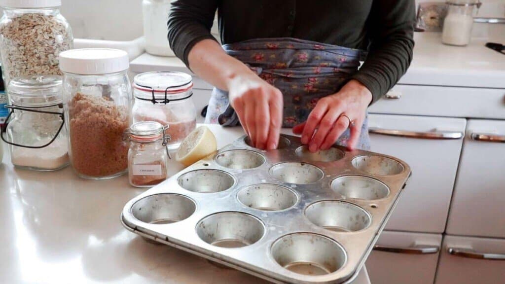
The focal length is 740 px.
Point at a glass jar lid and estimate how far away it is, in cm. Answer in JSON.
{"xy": [162, 86], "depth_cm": 106.1}
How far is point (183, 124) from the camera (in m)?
1.080
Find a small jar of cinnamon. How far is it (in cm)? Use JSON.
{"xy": [147, 154], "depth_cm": 93.1}
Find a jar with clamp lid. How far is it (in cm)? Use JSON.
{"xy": [165, 103], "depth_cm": 106.4}
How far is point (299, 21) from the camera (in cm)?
113.2
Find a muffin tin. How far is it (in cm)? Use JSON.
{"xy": [274, 209], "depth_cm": 88.6}
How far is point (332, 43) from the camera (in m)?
1.150
